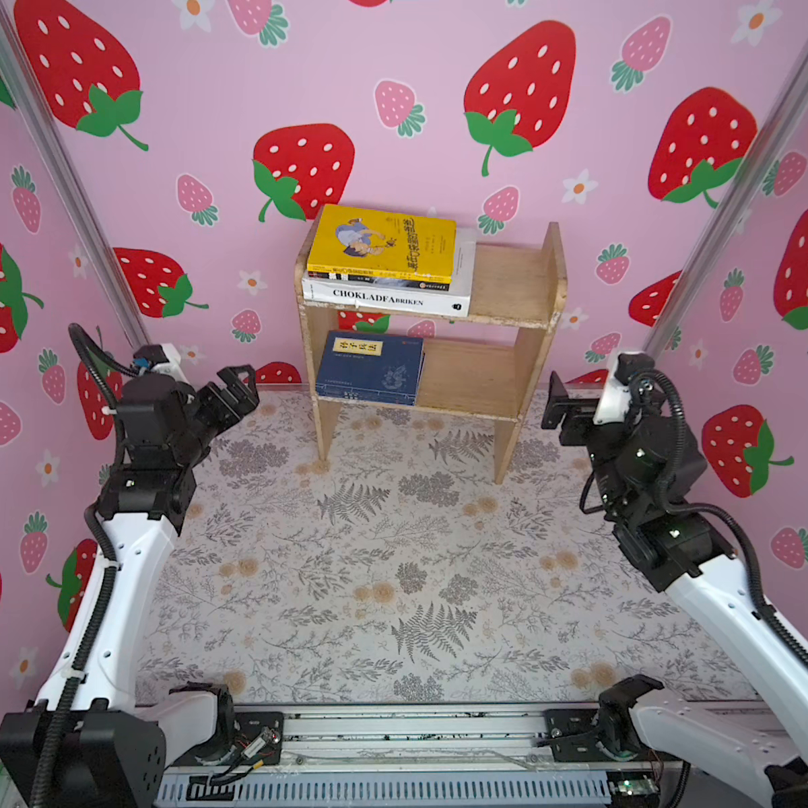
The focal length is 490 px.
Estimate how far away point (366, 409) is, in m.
1.203
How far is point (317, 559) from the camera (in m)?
0.948
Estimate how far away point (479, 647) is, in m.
0.847
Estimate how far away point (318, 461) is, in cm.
109.1
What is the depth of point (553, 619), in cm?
87.5
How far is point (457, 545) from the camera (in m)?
0.970
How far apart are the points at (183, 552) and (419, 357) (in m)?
0.592
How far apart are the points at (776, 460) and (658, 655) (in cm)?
38.7
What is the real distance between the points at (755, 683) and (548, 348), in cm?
49.0
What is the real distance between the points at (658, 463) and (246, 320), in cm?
91.6
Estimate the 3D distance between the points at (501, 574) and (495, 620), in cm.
9.0
